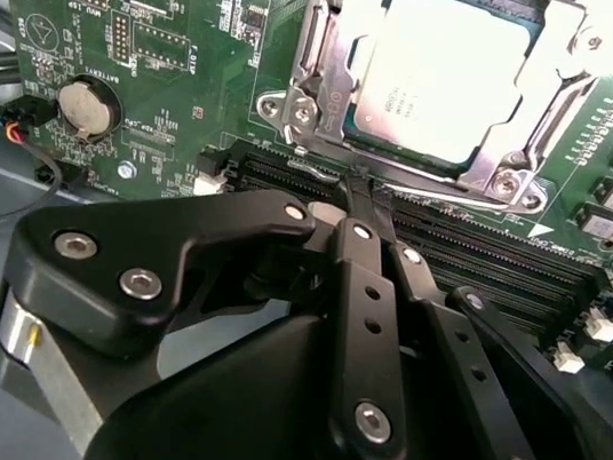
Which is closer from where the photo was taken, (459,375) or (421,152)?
(459,375)

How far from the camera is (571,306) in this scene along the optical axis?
16.2 centimetres

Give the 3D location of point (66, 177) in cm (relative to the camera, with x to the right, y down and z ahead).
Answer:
(-9.7, -2.1, 18.6)

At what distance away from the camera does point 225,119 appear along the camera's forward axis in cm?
16.2

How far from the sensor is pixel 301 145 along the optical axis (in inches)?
6.14

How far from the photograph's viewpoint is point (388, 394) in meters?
0.07

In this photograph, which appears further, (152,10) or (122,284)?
(152,10)

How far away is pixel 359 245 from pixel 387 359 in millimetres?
39

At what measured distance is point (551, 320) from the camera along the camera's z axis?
170 millimetres

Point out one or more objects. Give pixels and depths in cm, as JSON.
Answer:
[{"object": "green circuit board", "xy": [190, 62], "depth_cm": 15.3}, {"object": "cpu cover", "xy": [317, 86], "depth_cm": 14.2}, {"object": "round coin battery", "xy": [87, 109], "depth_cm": 16.7}]

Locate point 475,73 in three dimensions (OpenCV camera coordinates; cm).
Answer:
(4.7, -4.4, 12.5)

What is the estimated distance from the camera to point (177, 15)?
5.70 inches

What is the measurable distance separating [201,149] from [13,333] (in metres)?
0.11

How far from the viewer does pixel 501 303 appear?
173 millimetres

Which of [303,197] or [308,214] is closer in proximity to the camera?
[308,214]

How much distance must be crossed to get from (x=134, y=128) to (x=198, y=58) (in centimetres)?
4.1

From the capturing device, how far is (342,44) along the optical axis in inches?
5.14
